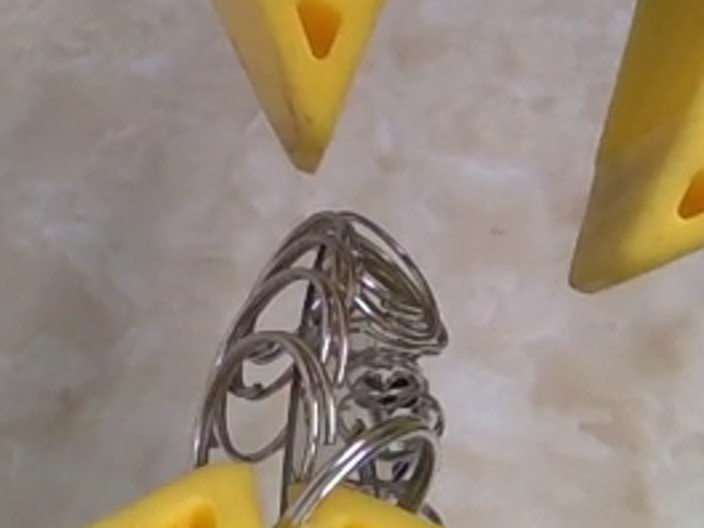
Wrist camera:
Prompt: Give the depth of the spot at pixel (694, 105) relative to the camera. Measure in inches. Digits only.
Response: 4.5

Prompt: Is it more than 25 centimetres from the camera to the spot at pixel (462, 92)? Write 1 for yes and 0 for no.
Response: 1

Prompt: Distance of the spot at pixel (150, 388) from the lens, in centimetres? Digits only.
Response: 38.2

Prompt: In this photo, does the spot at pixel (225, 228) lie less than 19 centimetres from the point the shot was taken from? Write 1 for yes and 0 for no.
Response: 0

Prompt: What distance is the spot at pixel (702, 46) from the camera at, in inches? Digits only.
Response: 4.7

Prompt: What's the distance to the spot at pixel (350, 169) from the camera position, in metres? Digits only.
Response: 0.453

